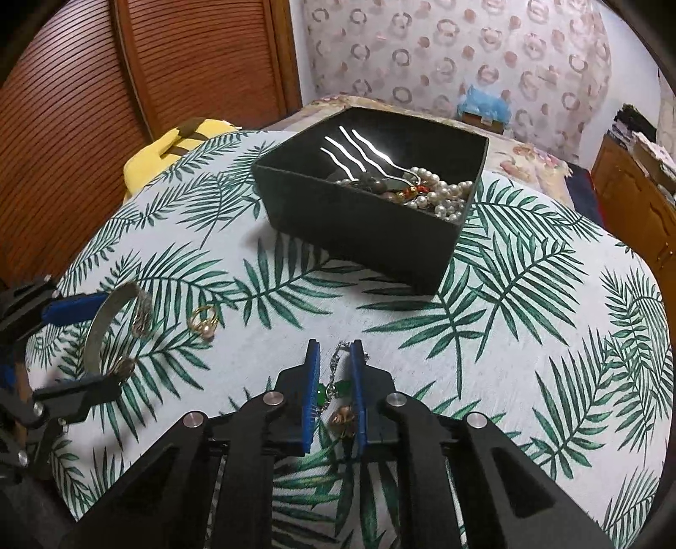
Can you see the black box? Yes.
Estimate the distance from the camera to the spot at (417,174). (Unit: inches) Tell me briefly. Roughly 7.0 in.
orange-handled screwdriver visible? No.
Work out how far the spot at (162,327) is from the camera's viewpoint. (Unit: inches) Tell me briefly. Roughly 5.8 in from the viewpoint.
